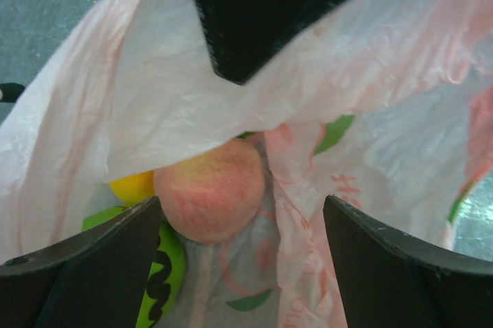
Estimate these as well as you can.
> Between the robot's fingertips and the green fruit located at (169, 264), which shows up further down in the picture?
the green fruit located at (169, 264)
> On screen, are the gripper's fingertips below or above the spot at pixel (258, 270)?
above
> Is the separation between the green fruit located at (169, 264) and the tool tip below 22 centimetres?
yes
